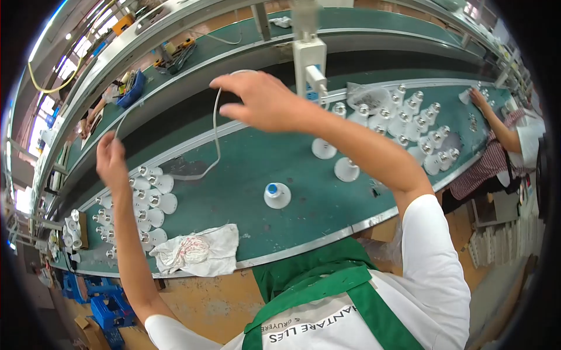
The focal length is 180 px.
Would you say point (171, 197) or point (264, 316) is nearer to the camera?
point (264, 316)

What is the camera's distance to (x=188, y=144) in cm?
54.0

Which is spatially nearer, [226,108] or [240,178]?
[226,108]

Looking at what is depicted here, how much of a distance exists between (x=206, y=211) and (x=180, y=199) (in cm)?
10.5

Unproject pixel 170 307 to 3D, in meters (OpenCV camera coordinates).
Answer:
(-0.960, 1.168, 1.086)

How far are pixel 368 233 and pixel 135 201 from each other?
110.2 cm

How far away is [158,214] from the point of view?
1.533ft

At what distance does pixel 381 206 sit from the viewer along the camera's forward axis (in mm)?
414

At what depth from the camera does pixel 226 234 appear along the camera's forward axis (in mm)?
428

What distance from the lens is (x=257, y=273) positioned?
0.545 metres

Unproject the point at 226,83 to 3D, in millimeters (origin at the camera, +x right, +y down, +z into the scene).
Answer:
(-64, -121, 199)

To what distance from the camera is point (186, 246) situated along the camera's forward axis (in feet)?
1.366

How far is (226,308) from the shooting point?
1.034m

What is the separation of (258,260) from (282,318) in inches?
8.15

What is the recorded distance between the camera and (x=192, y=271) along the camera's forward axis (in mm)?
405

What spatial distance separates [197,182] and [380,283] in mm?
513

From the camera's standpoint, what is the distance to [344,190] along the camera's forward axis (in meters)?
0.433

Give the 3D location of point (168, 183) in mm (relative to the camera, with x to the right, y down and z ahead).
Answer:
(-349, 17, 503)

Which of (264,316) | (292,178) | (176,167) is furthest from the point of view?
(176,167)

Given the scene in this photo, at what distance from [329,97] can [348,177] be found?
27.1cm

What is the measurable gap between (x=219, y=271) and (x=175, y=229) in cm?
19.9

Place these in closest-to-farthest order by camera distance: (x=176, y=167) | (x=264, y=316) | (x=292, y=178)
(x=264, y=316), (x=292, y=178), (x=176, y=167)

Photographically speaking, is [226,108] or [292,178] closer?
[226,108]
